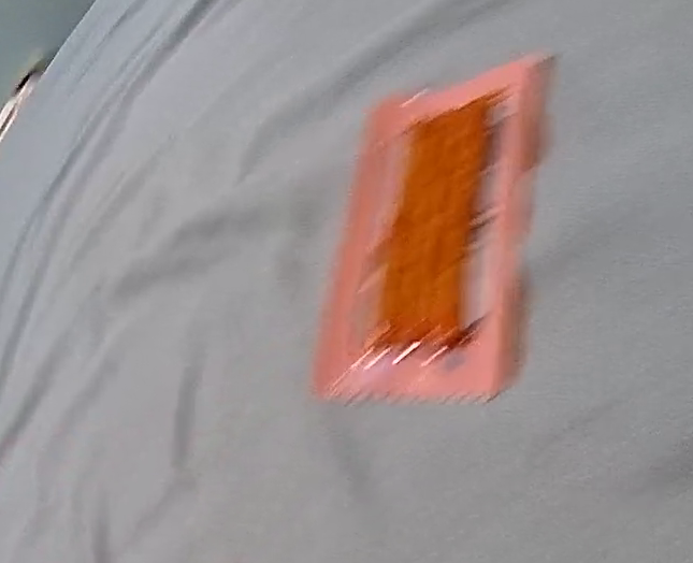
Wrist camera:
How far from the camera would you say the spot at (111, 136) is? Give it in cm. roughly 50.0 cm
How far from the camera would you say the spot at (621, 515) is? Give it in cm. roughly 13.1 cm
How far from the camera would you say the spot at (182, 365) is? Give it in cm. roughly 29.3 cm
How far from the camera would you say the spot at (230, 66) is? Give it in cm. roughly 36.7 cm
